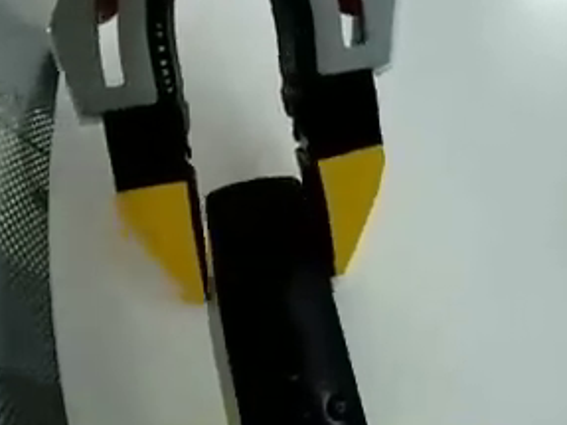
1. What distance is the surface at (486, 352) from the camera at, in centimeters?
13.6 centimeters
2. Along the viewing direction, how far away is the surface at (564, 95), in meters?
0.209 meters
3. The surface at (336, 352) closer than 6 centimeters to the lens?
No
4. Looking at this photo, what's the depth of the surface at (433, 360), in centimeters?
13.6 centimeters
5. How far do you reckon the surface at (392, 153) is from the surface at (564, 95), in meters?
0.135 meters
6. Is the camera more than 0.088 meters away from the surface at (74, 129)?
Yes
